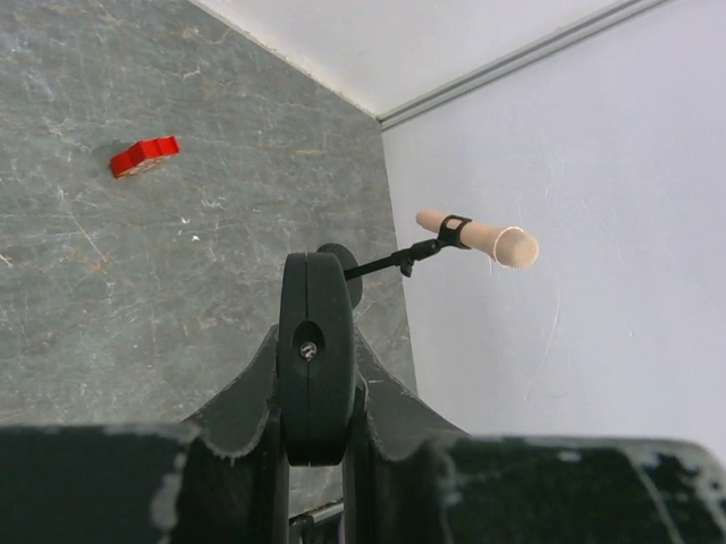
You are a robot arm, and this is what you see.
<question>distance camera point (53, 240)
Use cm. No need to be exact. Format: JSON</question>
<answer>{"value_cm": 44}</answer>
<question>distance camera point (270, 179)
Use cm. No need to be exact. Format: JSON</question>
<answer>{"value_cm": 72}</answer>
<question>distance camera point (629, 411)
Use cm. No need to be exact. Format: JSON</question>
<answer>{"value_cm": 79}</answer>
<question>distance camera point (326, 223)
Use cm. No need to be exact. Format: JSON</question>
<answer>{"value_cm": 82}</answer>
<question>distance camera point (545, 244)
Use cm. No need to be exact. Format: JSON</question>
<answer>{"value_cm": 89}</answer>
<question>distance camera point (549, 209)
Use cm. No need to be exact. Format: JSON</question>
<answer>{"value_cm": 89}</answer>
